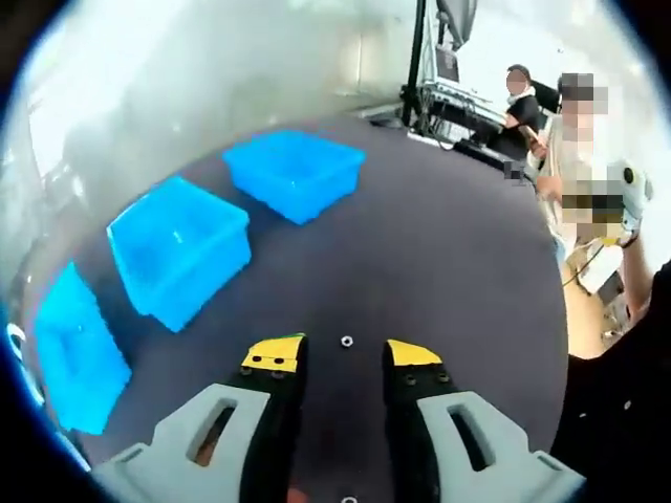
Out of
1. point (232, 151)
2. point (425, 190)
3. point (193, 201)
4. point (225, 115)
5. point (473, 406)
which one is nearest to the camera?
point (473, 406)

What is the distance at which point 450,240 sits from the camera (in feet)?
0.782

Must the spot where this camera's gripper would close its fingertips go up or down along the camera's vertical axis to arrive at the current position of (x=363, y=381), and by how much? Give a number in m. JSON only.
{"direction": "down", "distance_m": 0.045}

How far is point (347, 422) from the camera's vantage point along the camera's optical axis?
0.360ft

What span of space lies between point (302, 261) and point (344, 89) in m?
0.791

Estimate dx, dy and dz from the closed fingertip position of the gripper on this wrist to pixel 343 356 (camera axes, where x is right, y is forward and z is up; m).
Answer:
(0.004, 0.021, -0.031)

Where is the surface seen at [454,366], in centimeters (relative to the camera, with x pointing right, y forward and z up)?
(8.7, 13.7, -9.6)

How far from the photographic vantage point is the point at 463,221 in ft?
0.879

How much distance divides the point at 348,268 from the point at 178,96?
46.5 cm

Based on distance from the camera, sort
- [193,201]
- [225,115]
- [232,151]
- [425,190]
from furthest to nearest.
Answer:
1. [225,115]
2. [425,190]
3. [232,151]
4. [193,201]

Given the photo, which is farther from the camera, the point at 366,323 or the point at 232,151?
the point at 232,151

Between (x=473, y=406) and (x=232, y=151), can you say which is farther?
(x=232, y=151)

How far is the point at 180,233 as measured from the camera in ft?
0.735

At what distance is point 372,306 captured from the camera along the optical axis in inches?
6.94

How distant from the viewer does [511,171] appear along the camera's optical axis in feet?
1.401

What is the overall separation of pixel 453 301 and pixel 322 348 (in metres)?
0.123

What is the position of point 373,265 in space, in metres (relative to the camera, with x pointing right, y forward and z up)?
(0.030, 0.207, -0.021)

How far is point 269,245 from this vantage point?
0.717 ft

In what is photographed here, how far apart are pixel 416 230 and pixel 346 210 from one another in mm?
87

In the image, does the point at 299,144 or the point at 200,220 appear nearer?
the point at 200,220

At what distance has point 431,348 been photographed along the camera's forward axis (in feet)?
0.490

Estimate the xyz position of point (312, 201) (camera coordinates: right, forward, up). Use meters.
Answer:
(-0.032, 0.240, 0.045)

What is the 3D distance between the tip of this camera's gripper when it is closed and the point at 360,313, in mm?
50

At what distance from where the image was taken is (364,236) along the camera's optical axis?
0.775ft

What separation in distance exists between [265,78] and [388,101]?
84.5 centimetres

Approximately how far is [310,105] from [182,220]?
57.9cm

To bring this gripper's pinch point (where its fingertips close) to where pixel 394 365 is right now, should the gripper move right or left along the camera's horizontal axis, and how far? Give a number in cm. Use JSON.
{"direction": "right", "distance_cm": 2.4}
